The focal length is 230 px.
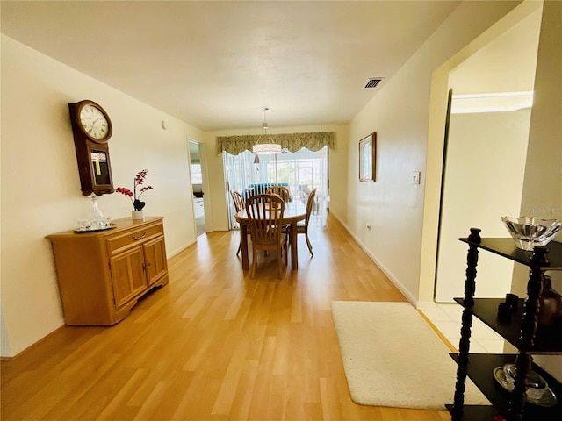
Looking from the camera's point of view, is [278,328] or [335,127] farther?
[335,127]

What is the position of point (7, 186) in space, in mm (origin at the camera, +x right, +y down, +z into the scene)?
(-1965, -173, 1680)

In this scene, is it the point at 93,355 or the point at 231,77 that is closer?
the point at 93,355

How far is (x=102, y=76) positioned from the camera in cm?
242

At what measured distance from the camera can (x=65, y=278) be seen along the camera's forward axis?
1988 millimetres

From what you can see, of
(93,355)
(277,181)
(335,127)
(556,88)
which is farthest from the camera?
(277,181)

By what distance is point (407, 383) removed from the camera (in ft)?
4.59

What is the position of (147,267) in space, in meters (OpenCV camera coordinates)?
(-1.42, 0.60, 2.47)

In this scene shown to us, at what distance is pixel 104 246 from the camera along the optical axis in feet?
6.40

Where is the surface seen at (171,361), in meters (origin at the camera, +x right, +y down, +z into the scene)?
(-0.76, 1.05, 1.63)

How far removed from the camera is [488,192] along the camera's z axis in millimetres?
2104

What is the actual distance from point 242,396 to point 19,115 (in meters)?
2.55

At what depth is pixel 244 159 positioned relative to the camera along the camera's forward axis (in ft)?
18.9

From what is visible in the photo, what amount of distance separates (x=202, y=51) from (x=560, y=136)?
2331 mm

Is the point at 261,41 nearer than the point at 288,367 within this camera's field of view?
No

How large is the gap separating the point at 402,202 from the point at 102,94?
3.46 meters

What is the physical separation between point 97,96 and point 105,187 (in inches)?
39.3

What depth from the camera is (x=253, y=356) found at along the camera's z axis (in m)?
1.65

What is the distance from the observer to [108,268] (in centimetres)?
199

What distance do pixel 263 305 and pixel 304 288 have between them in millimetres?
553

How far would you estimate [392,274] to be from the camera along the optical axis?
2.76 m

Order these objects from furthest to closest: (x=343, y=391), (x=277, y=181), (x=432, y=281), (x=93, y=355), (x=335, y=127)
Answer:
(x=277, y=181), (x=335, y=127), (x=432, y=281), (x=93, y=355), (x=343, y=391)

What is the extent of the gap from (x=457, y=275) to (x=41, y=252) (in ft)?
11.9
